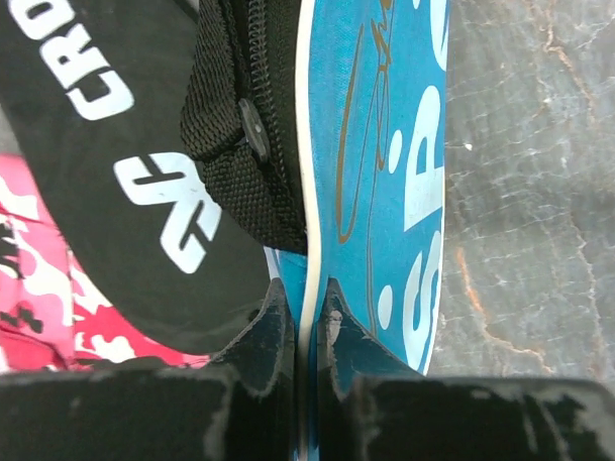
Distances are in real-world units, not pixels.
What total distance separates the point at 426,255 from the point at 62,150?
0.322 m

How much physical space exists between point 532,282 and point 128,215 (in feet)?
1.098

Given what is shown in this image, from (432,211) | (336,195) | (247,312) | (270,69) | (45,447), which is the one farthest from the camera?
(247,312)

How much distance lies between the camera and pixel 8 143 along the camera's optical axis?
0.471 metres

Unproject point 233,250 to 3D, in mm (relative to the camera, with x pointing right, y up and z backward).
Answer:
(-61, -17, -367)

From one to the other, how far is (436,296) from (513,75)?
16.2 cm

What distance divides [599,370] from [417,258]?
209 millimetres

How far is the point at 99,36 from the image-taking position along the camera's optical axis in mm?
356

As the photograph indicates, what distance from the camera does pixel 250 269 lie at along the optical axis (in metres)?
0.365

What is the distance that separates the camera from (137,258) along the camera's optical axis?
1.258 ft

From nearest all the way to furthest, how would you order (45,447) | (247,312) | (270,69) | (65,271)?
1. (45,447)
2. (270,69)
3. (247,312)
4. (65,271)

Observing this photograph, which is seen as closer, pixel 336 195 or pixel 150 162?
pixel 336 195

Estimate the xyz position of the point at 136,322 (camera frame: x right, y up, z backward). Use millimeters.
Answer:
(-152, -82, -390)

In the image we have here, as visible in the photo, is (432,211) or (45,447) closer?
(45,447)

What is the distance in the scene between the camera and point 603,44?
27.8 cm

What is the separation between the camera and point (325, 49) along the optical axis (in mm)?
134

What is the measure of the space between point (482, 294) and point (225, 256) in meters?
0.211

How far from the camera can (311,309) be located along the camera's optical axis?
109 millimetres

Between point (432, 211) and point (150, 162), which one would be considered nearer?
point (432, 211)

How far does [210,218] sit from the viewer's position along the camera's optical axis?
1.206 ft

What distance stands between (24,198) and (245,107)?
38.4cm

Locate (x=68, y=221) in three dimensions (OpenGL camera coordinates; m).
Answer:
(-0.213, 0.008, -0.391)

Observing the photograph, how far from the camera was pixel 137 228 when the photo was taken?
1.247 feet
